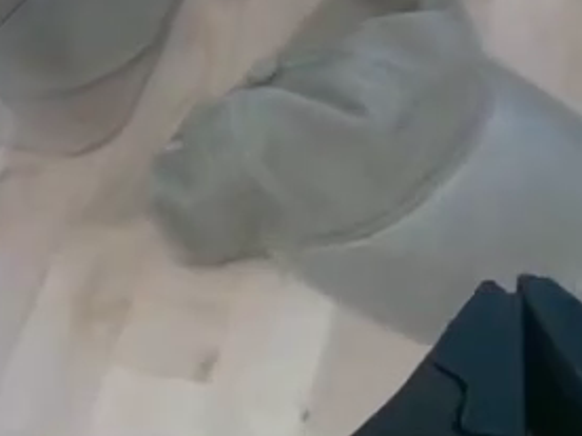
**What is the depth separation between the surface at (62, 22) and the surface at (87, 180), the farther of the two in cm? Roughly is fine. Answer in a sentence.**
Measured from the camera, the surface at (87, 180) sits behind the surface at (62, 22) by 6 cm.

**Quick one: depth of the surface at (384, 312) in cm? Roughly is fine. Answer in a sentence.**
The photo places the surface at (384, 312) at a depth of 31 cm.

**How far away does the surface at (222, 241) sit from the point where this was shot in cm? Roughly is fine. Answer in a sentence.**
The estimated depth of the surface at (222, 241) from the camera is 32 cm.

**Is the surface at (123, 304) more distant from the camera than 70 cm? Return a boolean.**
False

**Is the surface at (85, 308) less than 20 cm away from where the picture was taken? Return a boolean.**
False

